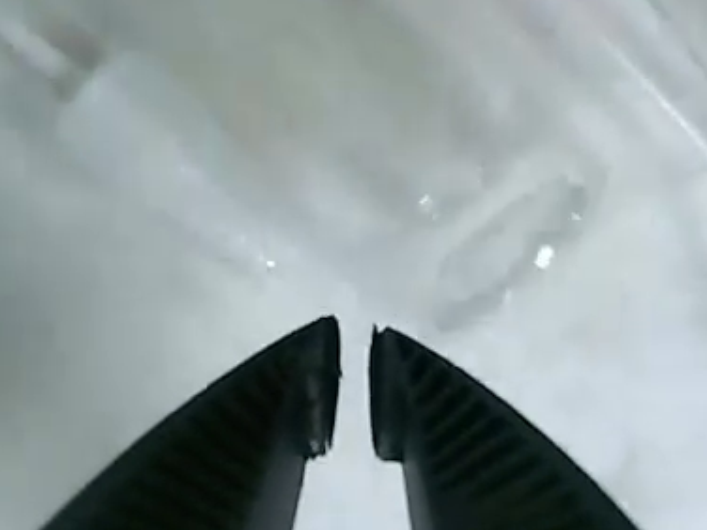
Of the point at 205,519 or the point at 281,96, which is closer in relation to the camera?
the point at 205,519

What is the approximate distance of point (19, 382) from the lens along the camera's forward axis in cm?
17.5

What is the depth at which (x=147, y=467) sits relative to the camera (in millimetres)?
102

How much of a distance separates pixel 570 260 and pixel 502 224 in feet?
0.051

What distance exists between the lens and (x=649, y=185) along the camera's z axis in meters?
0.159

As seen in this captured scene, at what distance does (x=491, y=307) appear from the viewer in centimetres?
16.7

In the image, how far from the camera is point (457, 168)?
158mm

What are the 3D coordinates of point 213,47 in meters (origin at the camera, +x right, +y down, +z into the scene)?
(-0.025, -0.039, 0.152)

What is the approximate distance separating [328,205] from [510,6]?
0.049 m

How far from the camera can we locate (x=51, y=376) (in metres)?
0.174

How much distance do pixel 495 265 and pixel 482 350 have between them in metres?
0.018

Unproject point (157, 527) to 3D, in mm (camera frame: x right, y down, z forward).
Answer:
(-21, 28, 93)

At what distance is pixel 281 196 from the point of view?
0.161 metres

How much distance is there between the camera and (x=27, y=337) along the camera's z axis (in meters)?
0.172

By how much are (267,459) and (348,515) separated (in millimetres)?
84

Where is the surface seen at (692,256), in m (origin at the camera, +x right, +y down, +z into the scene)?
(0.067, -0.002, 0.164)

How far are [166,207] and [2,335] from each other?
0.043m

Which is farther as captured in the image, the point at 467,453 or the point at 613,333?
the point at 613,333

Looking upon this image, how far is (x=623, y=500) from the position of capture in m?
0.184

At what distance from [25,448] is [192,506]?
9.7 cm

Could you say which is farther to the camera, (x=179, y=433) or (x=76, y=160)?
(x=76, y=160)
